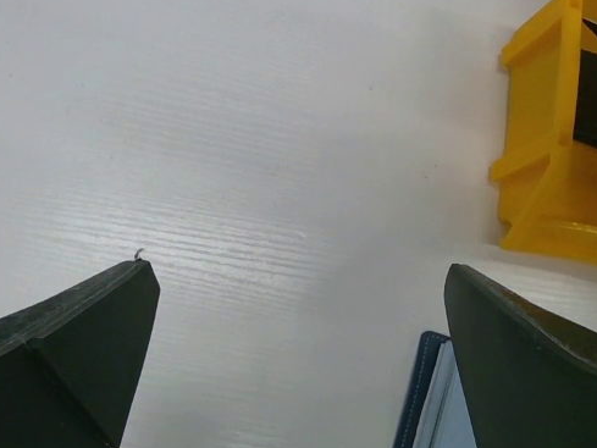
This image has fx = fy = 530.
(1) Looking at this photo, what's the depth of the spot at pixel column 547, row 339? Report lengths in centimeters. Roughly is fine.
Solution: Around 9 cm.
(2) Identify whichever of the spot at pixel column 161, row 139 and the spot at pixel column 81, row 403 lies farther from the camera.
Solution: The spot at pixel column 161, row 139.
(3) For the log: distance between the spot at pixel column 231, row 165 and the spot at pixel column 161, row 139? Report lengths in centimeters. Roughly is fine.
Solution: Around 5 cm, point to point.
